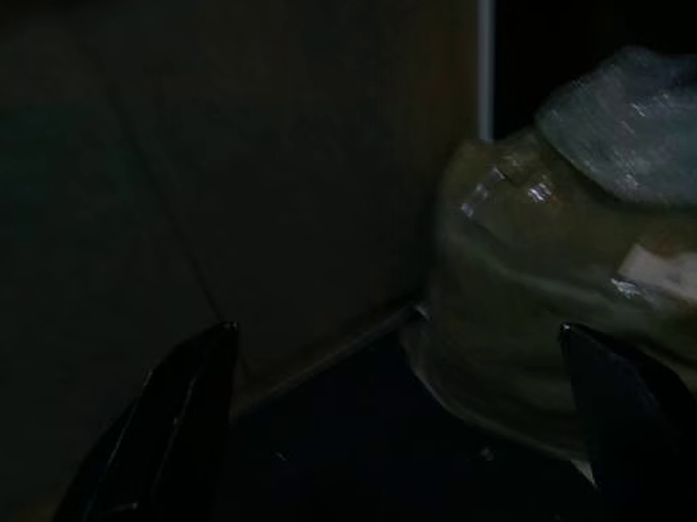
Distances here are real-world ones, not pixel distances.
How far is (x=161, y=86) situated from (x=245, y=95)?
0.335 ft

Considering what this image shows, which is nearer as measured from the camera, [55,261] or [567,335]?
[567,335]

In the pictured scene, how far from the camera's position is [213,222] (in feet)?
2.452

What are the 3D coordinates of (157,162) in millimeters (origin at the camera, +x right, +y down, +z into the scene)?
(-232, -121, 661)

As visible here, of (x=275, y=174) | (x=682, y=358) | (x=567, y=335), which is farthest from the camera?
(x=275, y=174)

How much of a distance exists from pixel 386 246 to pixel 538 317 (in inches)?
13.42

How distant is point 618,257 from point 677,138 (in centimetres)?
16.5

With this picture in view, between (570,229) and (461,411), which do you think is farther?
(461,411)

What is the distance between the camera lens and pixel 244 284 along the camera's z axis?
2.739 feet

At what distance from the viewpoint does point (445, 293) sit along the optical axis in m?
0.798

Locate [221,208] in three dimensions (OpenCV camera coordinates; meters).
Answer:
(-0.172, -0.074, 0.740)

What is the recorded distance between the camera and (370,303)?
1.011 meters

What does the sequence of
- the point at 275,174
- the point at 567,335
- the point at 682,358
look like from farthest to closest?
the point at 275,174
the point at 682,358
the point at 567,335

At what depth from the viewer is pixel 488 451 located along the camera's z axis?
865mm

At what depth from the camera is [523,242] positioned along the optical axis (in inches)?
27.69

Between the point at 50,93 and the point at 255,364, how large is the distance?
0.540 meters

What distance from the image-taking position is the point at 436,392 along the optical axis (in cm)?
94.0

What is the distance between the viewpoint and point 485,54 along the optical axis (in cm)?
82.8

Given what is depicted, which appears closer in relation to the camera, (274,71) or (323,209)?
(274,71)

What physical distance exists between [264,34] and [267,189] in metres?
0.208

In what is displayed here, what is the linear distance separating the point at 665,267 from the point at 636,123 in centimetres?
18.7

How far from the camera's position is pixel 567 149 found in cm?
71.2

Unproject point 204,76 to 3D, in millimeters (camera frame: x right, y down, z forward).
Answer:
(-169, -217, 634)
